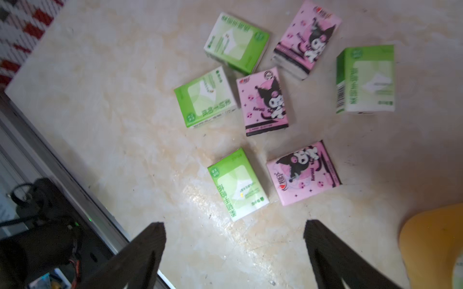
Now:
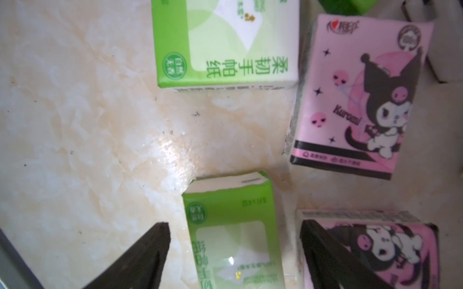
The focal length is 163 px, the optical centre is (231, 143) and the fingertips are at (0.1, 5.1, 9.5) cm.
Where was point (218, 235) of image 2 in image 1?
[226, 178]
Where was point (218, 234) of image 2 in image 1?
[226, 178]
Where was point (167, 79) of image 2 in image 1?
[189, 123]
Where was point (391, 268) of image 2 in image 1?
[309, 165]
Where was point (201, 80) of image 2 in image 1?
[202, 118]
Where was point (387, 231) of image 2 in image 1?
[302, 150]
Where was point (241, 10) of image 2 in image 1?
[208, 90]
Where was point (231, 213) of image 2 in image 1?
[229, 166]
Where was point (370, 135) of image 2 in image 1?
[271, 112]
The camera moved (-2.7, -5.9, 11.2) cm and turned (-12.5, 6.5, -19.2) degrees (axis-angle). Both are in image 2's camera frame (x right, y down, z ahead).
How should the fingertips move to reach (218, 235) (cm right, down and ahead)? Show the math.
Same point in image 1: (226, 178)
Lens distortion: small
With the camera's turn undone = (226, 178) rotated by (12.5, -6.5, 19.2) degrees = (203, 136)
Shift in y = 136 − 235 = -99 px
Pixels from centre = 136 − 143 = -7 px
Depth = (focal length × move down − pixels from centre × move ahead) ÷ shift = (163 × (-5.9) − (-7) × 11.2) ÷ (-99) = (-961.7 − (-78.4)) ÷ (-99) = -883.3 ÷ (-99) = 8.9 cm
Right of the camera ≈ -0.7 cm
Down from the camera ≈ 4.7 cm
Offset = (right, down, depth) − fingertips = (-0.7, 4.7, 8.9) − (0.1, 5.1, 9.5) = (-0.8, -0.4, -0.6) cm
Between the fingers? yes
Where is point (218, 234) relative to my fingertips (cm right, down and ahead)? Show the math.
Same point in image 1: (226, 178)
Lens distortion: small
With the camera's turn undone = (226, 178) rotated by (12.5, -6.5, 19.2) degrees = (203, 136)
Shift in y = 136 − 234 = -98 px
Pixels from centre = 136 − 143 = -7 px
Depth = (focal length × move down − pixels from centre × move ahead) ÷ shift = (163 × (-5.9) − (-7) × 11.2) ÷ (-98) = (-961.7 − (-78.4)) ÷ (-98) = -883.3 ÷ (-98) = 9.0 cm
Right of the camera ≈ -0.7 cm
Down from the camera ≈ 4.8 cm
Offset = (right, down, depth) − fingertips = (-0.7, 4.8, 9.0) − (0.1, 5.1, 9.5) = (-0.8, -0.3, -0.5) cm
Between the fingers? yes
